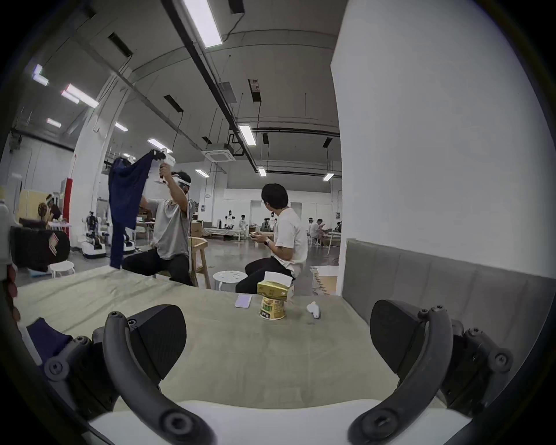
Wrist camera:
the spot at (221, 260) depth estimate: 394.2cm.
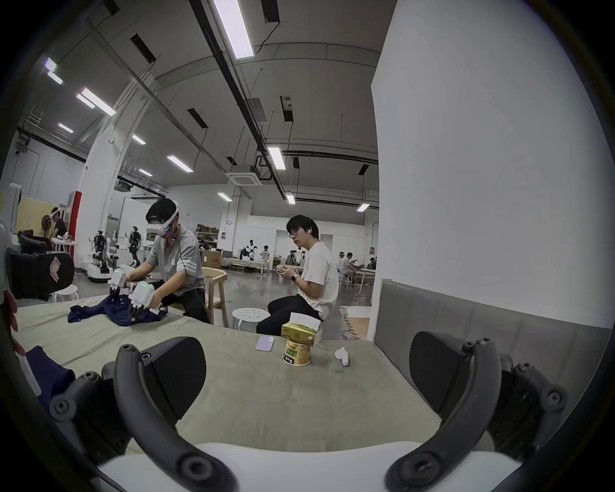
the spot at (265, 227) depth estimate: 906.8cm.
